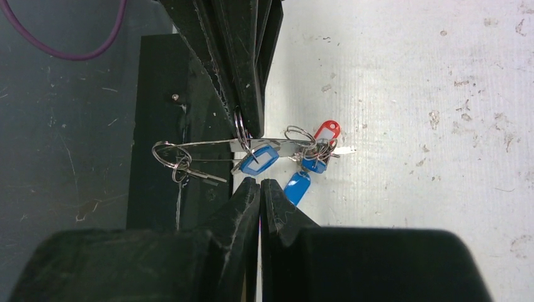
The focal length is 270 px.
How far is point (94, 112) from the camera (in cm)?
37.1
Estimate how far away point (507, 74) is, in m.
0.293
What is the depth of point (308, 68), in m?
0.330
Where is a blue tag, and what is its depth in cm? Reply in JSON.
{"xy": [295, 189], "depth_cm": 31.2}
